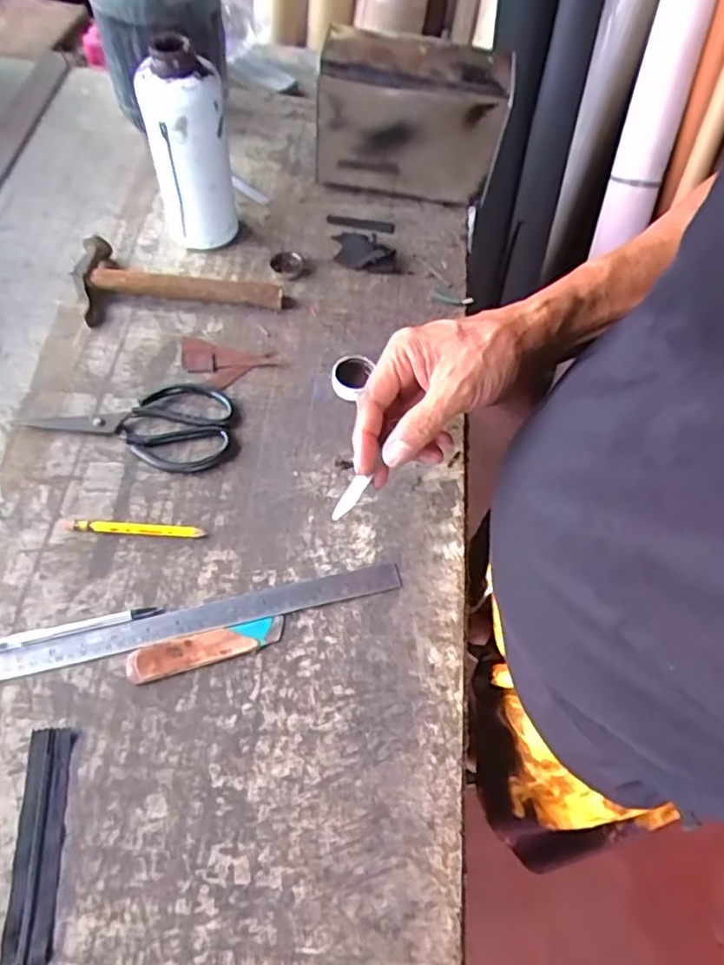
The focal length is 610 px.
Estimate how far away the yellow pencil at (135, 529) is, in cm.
57.0
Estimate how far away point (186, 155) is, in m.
0.645
